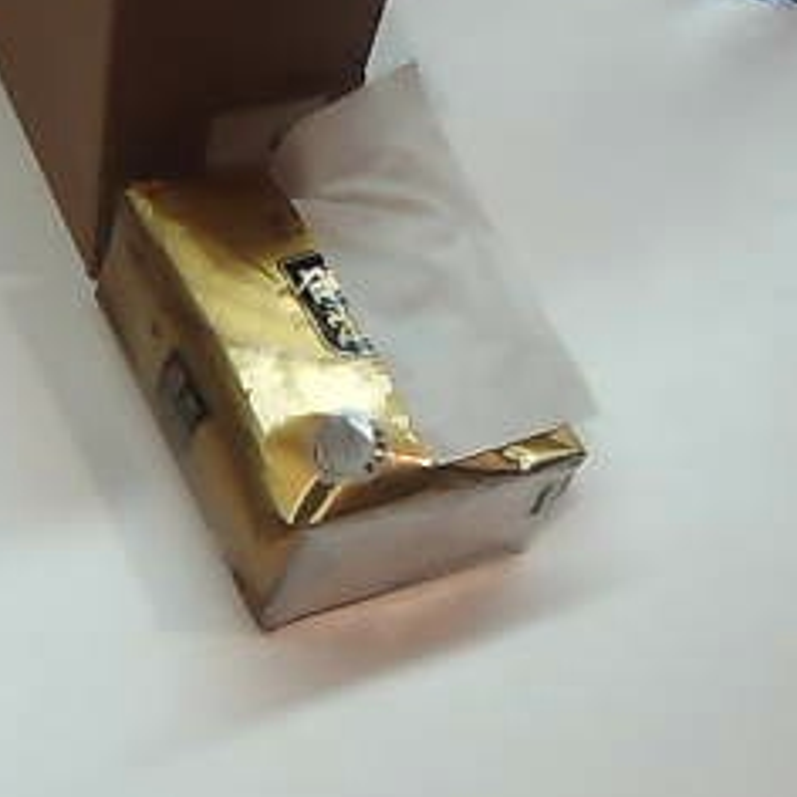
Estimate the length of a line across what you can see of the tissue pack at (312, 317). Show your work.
Real size ≈ 13.8 cm
Opposite edges: (243, 174), (437, 572)
Size in the image = √((437 - 243)² + (572 - 174)²) = 443 px
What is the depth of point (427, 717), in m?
0.466
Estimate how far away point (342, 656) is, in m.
0.471
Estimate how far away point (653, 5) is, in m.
0.648
